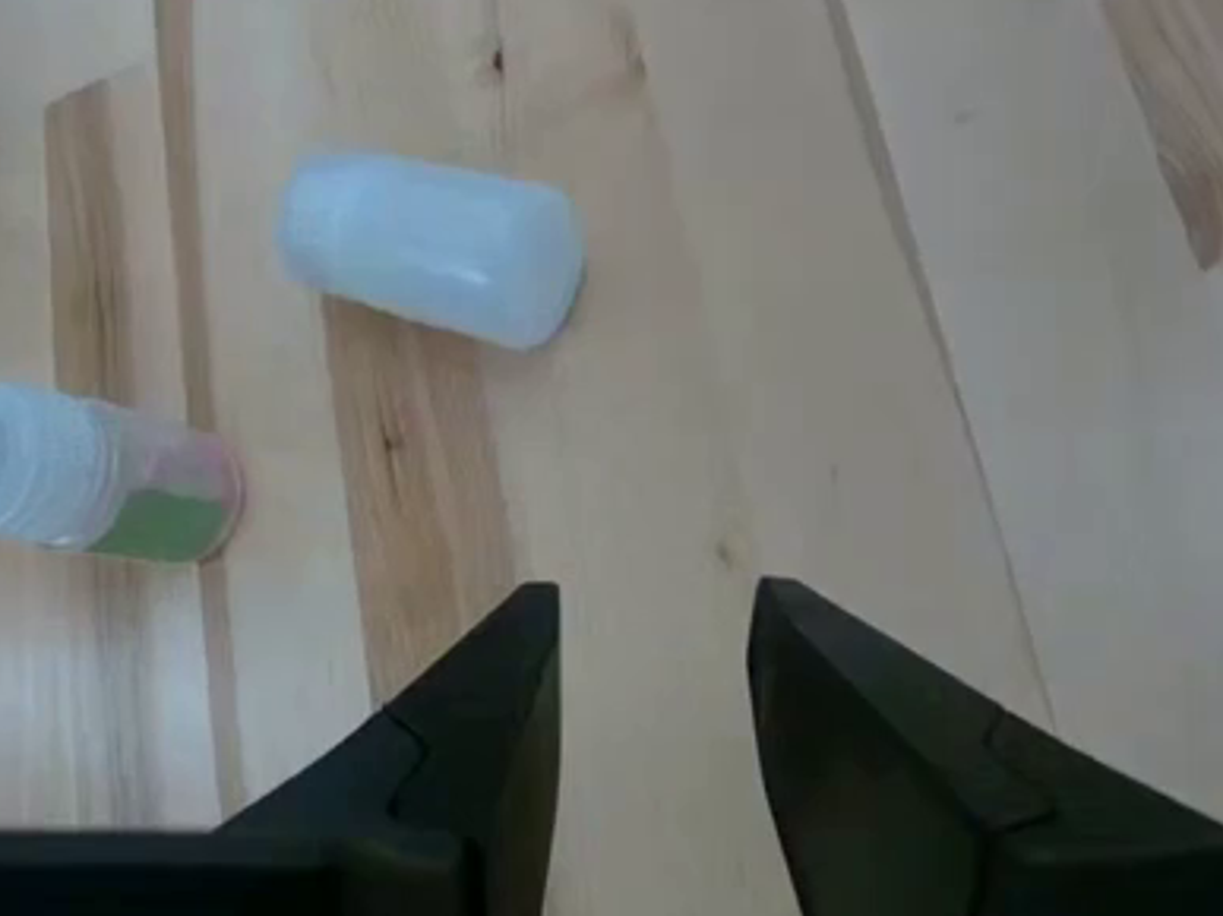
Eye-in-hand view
The white bottle located at x=447, y=244 width? Measure in cm. Number only.
3.1

Need depth of the white bottle located at x=447, y=244 from the camera. Measure in cm. Number only.
20.4

Determine the length of the white bottle located at x=447, y=244. Measure in cm. Number only.
6.6

